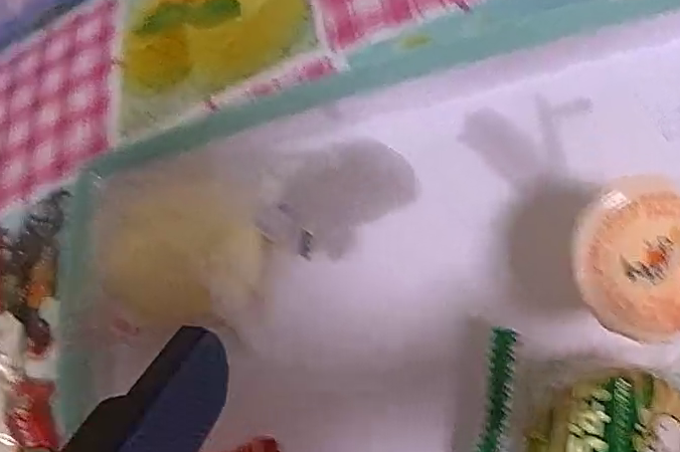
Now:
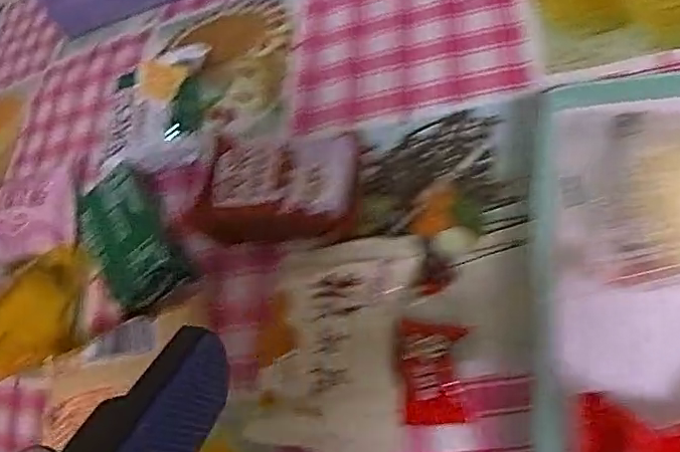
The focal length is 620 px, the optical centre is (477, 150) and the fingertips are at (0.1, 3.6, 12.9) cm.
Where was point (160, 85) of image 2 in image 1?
out of view
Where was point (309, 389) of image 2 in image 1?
out of view
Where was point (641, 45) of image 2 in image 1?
[195, 92]
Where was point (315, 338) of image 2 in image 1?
out of view
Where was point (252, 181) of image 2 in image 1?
out of view
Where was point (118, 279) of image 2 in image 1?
out of view
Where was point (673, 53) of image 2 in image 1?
[218, 95]
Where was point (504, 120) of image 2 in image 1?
[73, 191]
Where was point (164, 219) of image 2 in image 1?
out of view
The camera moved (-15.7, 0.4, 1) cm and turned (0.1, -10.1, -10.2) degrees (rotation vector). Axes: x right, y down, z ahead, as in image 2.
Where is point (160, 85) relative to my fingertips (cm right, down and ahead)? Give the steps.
Match in image 1: out of view, so can't triangulate
Depth ~ 31.5 cm
Right of the camera ~ -17.9 cm
Down from the camera ~ -3.7 cm
From the fingertips = (right, down, depth) - fingertips = (-17.9, -3.7, 31.5) - (0.1, 3.6, 12.9) = (-18.0, -7.3, 18.6) cm
Between the fingers? no
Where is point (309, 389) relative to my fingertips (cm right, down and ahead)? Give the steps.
Match in image 1: out of view, so can't triangulate
Depth ~ 21.8 cm
Right of the camera ~ -6.4 cm
Down from the camera ~ 9.1 cm
From the fingertips = (right, down, depth) - fingertips = (-6.4, 9.1, 21.8) - (0.1, 3.6, 12.9) = (-6.5, 5.5, 8.9) cm
Between the fingers? no
